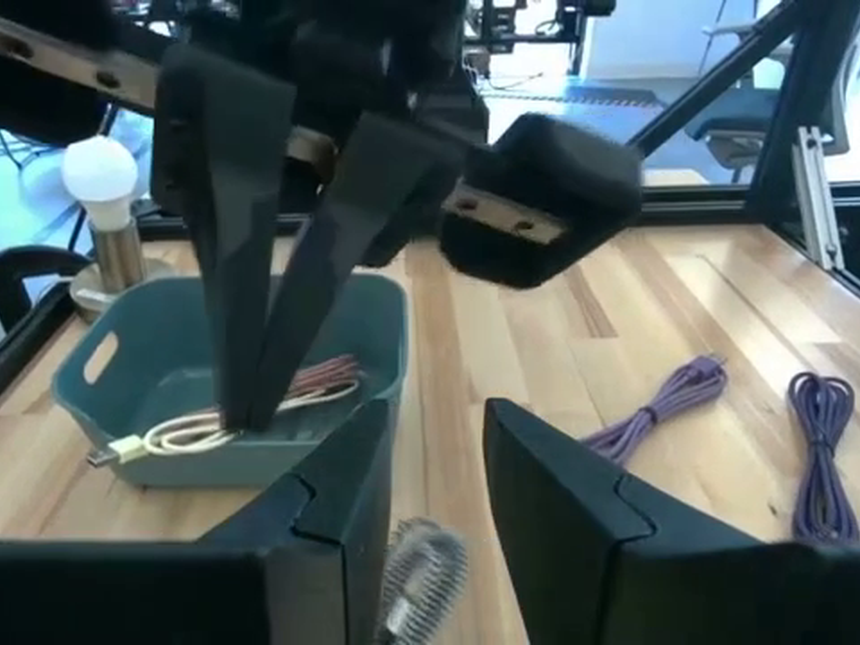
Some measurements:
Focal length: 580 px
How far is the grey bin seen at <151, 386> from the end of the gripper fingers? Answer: About 14.7 inches.
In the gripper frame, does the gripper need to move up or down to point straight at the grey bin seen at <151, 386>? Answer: Down.
